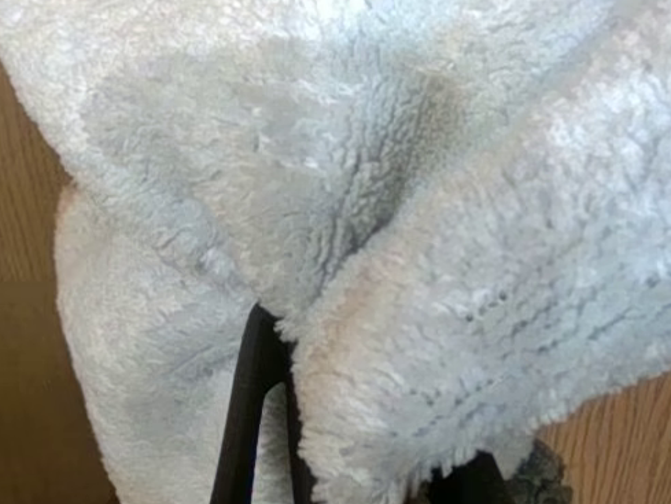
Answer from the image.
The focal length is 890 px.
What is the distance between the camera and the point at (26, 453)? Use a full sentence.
In camera coordinates, the point at (26, 453) has a depth of 492 millimetres.
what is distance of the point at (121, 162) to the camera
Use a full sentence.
The point at (121, 162) has a depth from the camera of 122 millimetres.
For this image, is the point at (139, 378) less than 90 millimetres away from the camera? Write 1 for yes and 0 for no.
0
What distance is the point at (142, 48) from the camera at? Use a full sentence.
The image puts the point at (142, 48) at a depth of 118 millimetres.
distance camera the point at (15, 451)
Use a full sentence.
From where the picture was taken, the point at (15, 451) is about 491 millimetres away.
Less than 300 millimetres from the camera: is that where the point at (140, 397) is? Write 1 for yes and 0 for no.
1
